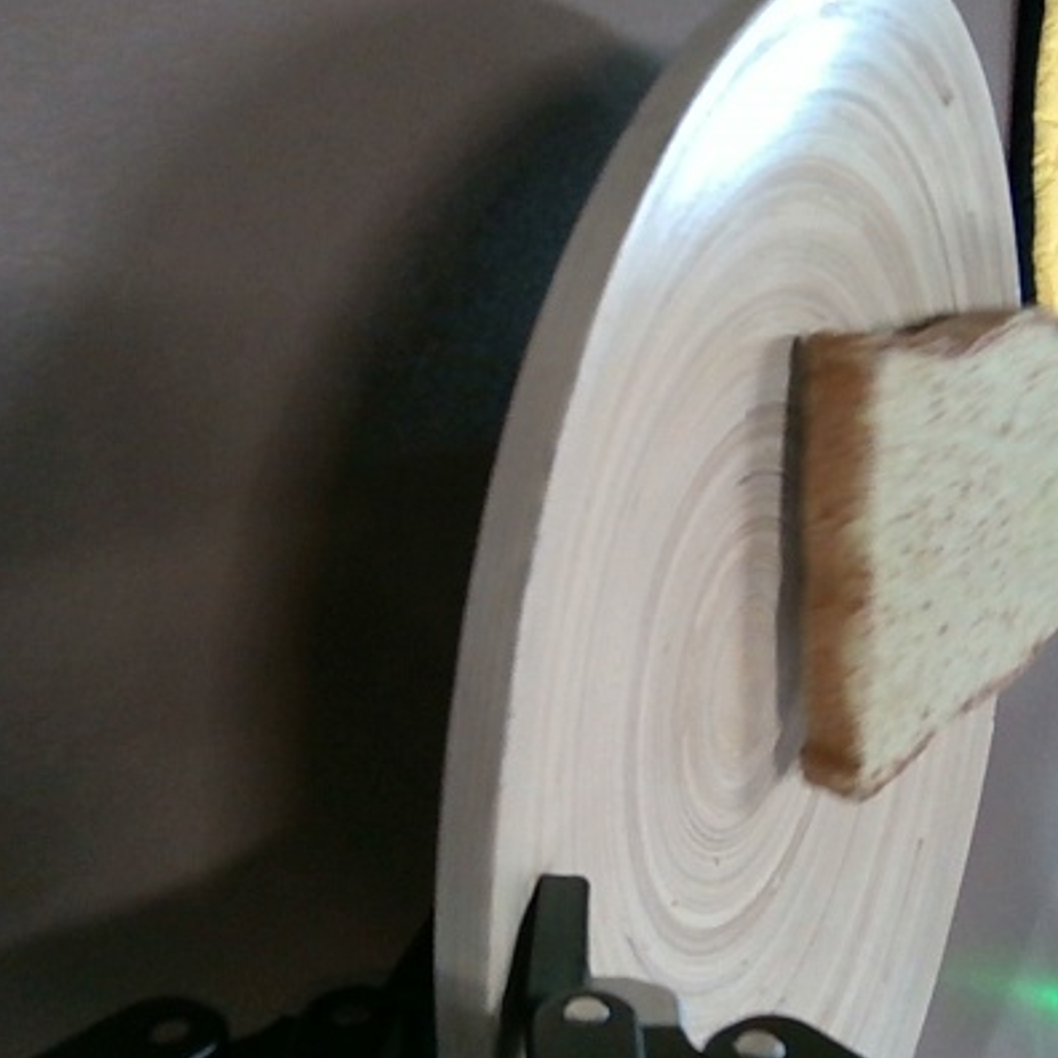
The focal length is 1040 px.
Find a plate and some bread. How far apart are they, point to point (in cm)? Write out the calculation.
Plate: at (647, 599), depth: about 19.2 cm
Bread: at (965, 516), depth: about 26.9 cm
Difference across the image: about 9.1 cm
Depth difference = 26.9 - 19.2 = 7.7 cm
Total distance = sqrt(difference across the image^2 + depth difference^2) = sqrt(9.1^2 + 7.7^2) = 11.9 cm
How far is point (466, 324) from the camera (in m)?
0.18
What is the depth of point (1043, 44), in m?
0.50
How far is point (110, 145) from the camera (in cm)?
12.7
